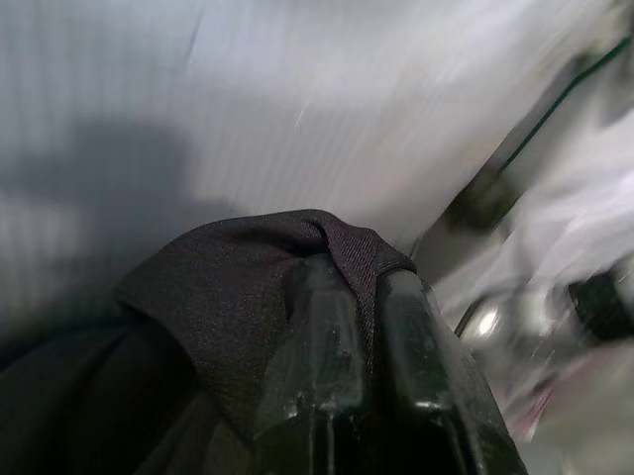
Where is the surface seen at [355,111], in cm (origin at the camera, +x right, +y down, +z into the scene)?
(1.9, -6.8, 21.9)

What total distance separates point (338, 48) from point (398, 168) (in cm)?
12.0

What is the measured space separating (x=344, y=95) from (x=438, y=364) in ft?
0.566

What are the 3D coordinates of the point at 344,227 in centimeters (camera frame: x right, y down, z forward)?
(0.6, -0.2, 10.4)

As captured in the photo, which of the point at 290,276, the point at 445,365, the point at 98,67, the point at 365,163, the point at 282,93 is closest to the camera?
the point at 445,365

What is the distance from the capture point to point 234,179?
0.207 metres

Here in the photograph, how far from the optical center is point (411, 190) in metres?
0.335

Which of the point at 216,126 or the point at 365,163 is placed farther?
the point at 365,163

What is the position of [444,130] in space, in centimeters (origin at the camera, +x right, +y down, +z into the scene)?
(9.0, -7.8, 29.4)

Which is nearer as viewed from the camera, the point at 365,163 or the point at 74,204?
the point at 74,204

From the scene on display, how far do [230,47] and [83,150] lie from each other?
70 mm

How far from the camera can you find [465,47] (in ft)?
0.796

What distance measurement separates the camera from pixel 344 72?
0.198 m

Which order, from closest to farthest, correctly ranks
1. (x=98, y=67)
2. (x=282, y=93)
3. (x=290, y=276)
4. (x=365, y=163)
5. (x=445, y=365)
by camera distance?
(x=445, y=365) → (x=290, y=276) → (x=98, y=67) → (x=282, y=93) → (x=365, y=163)

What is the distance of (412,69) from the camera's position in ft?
0.742

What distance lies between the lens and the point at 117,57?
14.1 cm

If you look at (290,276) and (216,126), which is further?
(216,126)

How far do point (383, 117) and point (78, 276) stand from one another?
0.606 ft

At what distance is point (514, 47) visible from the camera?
27.6 centimetres

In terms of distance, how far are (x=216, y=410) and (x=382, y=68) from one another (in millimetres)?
185

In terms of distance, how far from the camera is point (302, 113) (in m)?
0.200

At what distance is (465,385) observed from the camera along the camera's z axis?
0.197 feet

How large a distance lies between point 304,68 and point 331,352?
0.508ft
